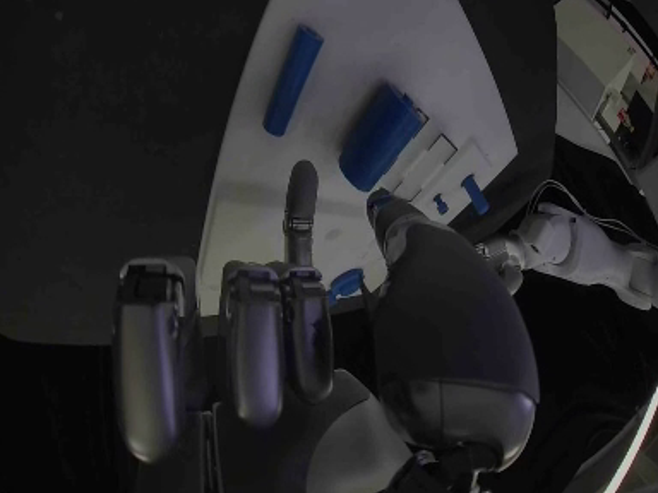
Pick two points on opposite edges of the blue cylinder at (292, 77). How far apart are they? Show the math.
Actual span ≈ 5.5 cm
Edge pixels: (271, 132), (311, 30)
Apparent span = sqrt((311 - 271)^2 + (132 - 30)^2) = 110 px
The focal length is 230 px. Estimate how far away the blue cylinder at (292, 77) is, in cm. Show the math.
Distance = focal length * actual span / apparent span = 230 * 5.5 / 110 = 11.5 cm
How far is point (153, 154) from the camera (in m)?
0.123
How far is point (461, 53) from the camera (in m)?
0.146
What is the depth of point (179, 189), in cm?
15.1
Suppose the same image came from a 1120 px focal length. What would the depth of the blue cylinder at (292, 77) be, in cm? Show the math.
Distance = focal length * actual span / apparent span = 1120 * 5.5 / 110 = 56.0 cm
